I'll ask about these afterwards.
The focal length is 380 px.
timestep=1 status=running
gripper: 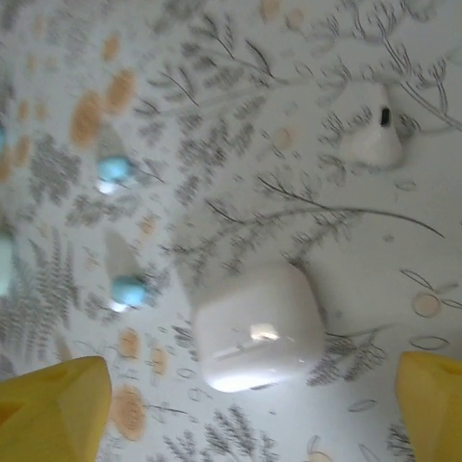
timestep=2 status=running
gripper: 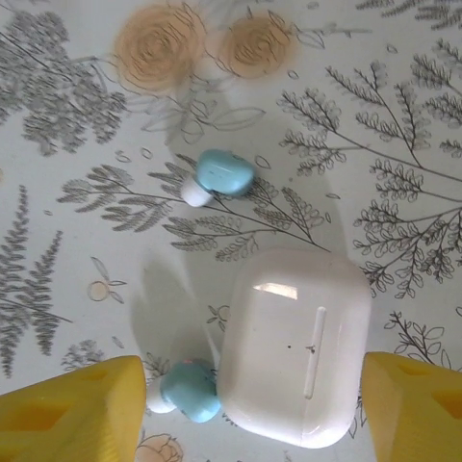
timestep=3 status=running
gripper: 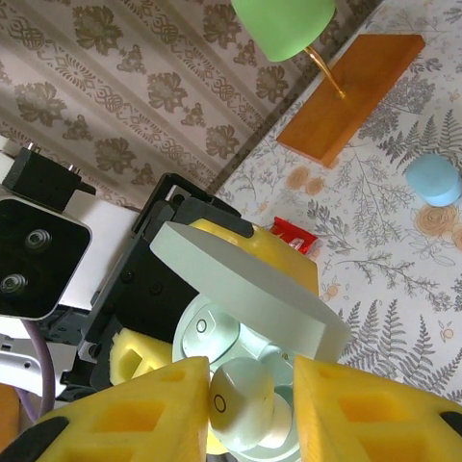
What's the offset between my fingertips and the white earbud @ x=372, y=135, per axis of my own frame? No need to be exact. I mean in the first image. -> right 0.04 m, up 0.05 m and forward 0.06 m
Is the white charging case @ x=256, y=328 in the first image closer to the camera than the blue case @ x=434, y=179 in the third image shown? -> yep
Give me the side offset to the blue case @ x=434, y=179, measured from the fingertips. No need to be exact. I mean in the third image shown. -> right 0.18 m
